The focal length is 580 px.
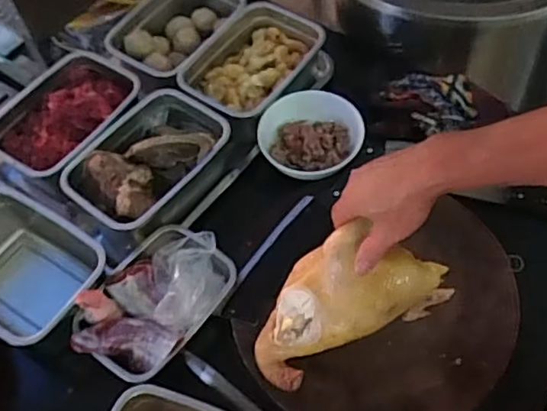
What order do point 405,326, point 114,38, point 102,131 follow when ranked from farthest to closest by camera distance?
point 114,38
point 102,131
point 405,326

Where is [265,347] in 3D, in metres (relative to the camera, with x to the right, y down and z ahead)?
(-0.008, 0.157, 0.643)

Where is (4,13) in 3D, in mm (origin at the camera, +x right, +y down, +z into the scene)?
(-700, -500, 1525)

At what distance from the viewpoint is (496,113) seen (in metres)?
0.858

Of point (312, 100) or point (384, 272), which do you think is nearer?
point (384, 272)

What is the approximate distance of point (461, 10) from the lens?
0.844 m

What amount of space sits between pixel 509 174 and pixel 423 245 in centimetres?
20.8

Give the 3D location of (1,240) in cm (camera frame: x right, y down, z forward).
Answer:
(-36.2, 4.6, 78.1)

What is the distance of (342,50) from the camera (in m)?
1.004

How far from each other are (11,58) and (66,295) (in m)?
1.313

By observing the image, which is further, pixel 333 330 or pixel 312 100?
pixel 312 100

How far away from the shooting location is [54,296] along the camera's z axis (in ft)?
2.462

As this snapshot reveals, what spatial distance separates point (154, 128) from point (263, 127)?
15.5cm

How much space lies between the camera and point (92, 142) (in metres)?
0.778

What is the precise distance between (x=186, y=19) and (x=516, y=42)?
20.01 inches

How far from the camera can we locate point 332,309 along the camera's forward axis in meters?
0.615

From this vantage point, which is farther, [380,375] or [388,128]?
[388,128]

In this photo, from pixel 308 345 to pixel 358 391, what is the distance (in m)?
0.077

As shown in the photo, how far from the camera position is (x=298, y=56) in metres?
0.877

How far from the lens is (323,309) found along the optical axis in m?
0.622

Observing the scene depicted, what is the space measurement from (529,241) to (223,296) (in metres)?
0.408

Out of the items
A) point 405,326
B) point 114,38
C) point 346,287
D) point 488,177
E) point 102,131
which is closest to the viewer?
point 488,177

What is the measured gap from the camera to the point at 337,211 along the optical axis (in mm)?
610
